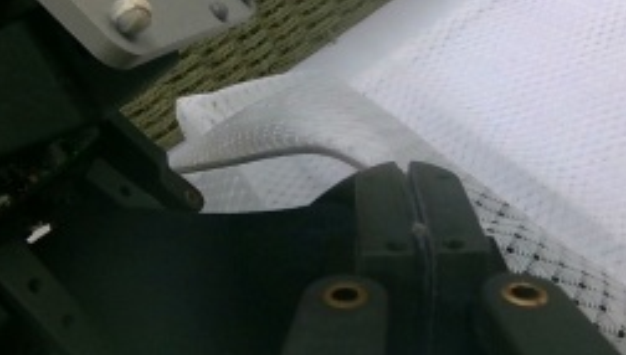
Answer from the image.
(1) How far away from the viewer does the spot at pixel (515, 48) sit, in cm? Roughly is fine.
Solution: 32cm
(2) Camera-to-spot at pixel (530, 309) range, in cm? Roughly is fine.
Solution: 8cm
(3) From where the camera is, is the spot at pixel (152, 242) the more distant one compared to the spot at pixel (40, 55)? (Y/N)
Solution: Y
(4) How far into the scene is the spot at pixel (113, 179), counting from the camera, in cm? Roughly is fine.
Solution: 14cm
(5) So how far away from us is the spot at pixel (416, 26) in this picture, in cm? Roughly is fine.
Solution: 36cm
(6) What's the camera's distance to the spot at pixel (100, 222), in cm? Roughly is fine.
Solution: 14cm
